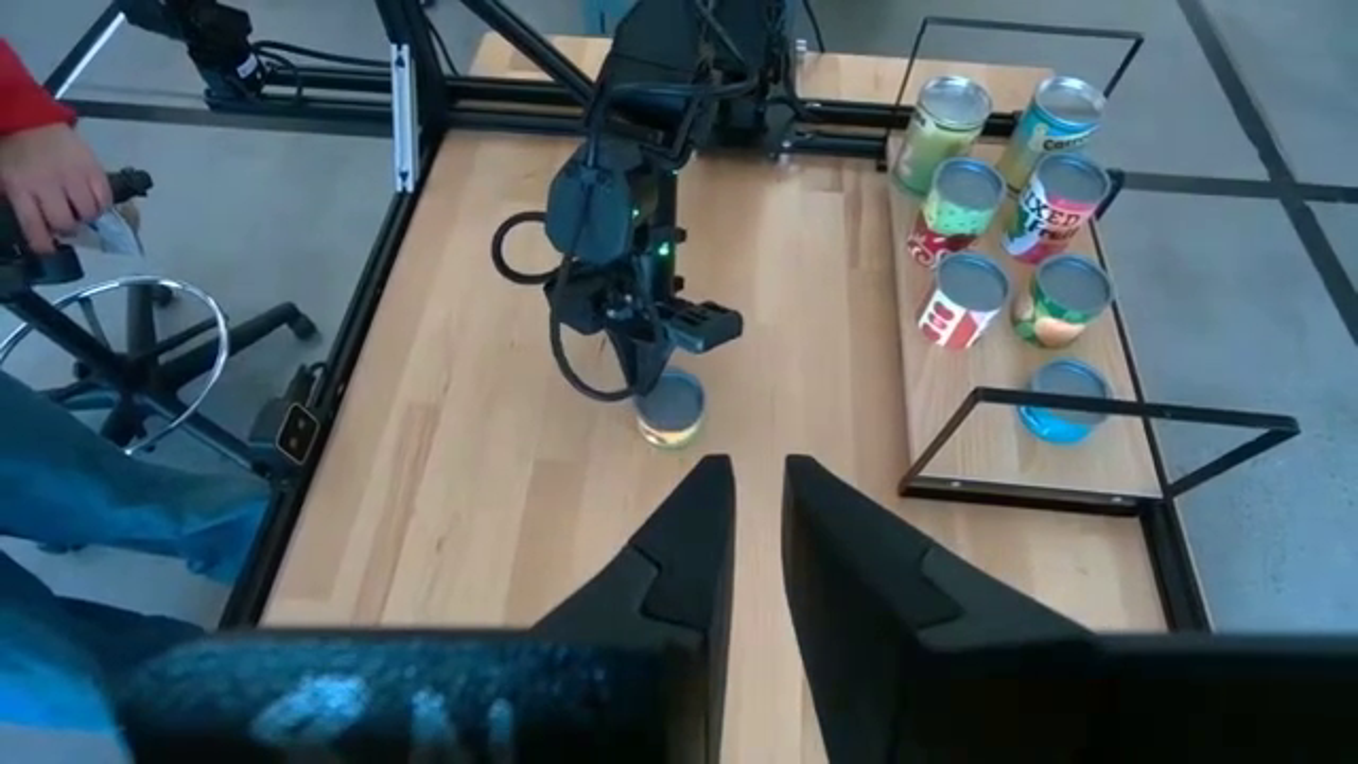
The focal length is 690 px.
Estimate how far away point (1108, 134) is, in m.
2.191
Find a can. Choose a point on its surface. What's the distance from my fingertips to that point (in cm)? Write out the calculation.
Where the fingertips would meet: pixel (744, 494), depth: about 10.9 cm
Can: pixel (964, 304), depth: about 57.7 cm
Forward = object depth - fingertip depth = 57.7 - 10.9 = 46.8 cm
Right of the fingertips: about 23.1 cm
Down from the fingertips: about -8.0 cm
Straight-line distance = sqrt(forward^2 + right^2 + down^2) = sqrt(46.8^2 + 23.1^2 + (-8.0)^2) = 52.8 cm
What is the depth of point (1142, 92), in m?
2.301
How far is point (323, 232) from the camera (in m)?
1.789
